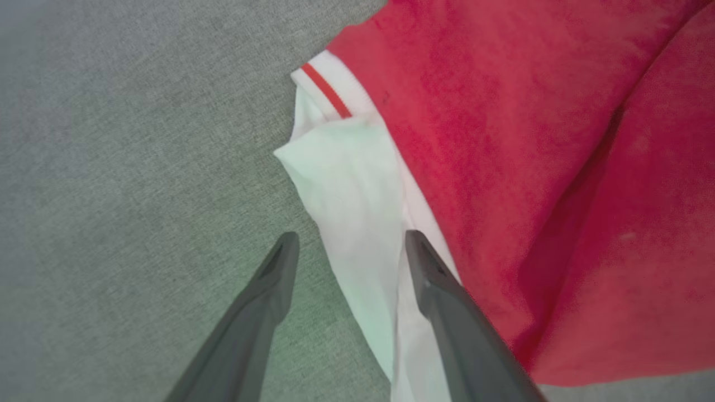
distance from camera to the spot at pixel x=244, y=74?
approximately 140 mm

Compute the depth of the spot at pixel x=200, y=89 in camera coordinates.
approximately 140 mm

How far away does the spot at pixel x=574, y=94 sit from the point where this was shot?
approximately 124 mm

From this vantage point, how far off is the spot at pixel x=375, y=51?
approximately 125 mm

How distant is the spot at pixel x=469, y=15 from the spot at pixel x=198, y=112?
approximately 141 mm

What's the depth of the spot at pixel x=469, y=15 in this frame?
approximately 128 mm

